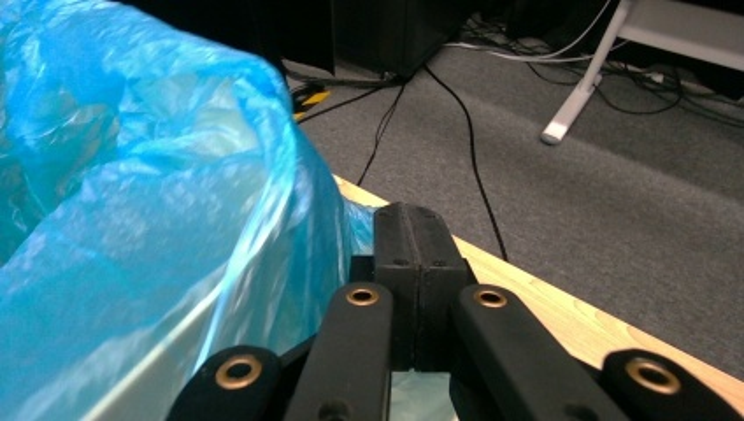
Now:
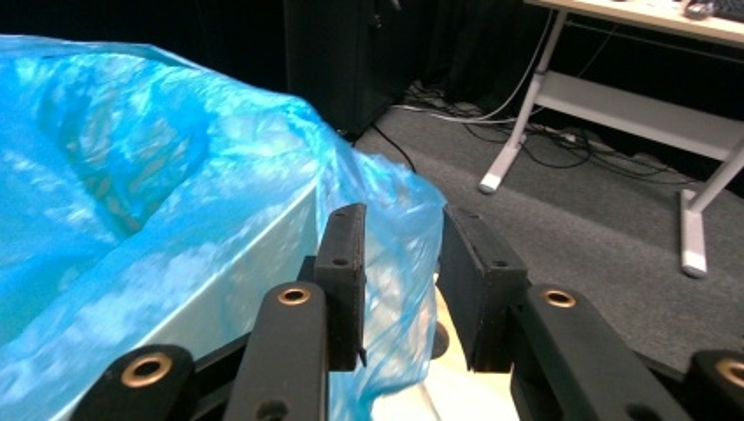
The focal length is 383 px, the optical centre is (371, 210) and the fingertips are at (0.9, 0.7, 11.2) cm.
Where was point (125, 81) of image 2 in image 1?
[14, 18]
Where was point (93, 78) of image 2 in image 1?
out of view
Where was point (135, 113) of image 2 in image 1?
[28, 72]
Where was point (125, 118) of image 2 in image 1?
[20, 80]
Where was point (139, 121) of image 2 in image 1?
[34, 86]
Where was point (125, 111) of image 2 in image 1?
[20, 68]
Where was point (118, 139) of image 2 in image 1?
[14, 114]
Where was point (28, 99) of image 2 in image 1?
out of view
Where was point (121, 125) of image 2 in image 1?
[17, 91]
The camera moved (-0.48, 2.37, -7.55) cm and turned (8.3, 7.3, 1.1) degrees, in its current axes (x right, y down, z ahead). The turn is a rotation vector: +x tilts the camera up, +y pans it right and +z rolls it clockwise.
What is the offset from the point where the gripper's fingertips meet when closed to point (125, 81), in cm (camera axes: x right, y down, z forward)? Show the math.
In image 1: (14, 18)
Lens distortion: small
Corrected for the turn = (14, 18) rotated by (-8.3, -7.3, -1.1) degrees = (-65, 70)
Parallax in x = -65 - 125 = -190 px
Pixels from centre = -65 - 371 = -436 px
Depth = (focal length × move right - pixels from centre × move ahead) / parallax = (383 × (-0.48) - (-436) × (-7.55)) / (-190) = (-183.84 - 3291.8) / (-190) = -3475.64 / (-190) = 18.3 cm
Right of the camera ≈ -11.9 cm
Down from the camera ≈ -6.2 cm
From the fingertips = (right, down, depth) - fingertips = (-11.9, -6.2, 18.3) - (0.9, 0.7, 11.2) = (-12.8, -6.9, 7.1) cm
Would the fingertips close on that exact spot? no
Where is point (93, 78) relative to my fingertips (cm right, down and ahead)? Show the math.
In image 1: out of view, so can't triangulate
Estimated depth ≈ 18.9 cm
Right of the camera ≈ -13.9 cm
Down from the camera ≈ -6.6 cm
From the fingertips = (right, down, depth) - fingertips = (-13.9, -6.6, 18.9) - (0.9, 0.7, 11.2) = (-14.8, -7.3, 7.7) cm
Would the fingertips close on that exact spot? no
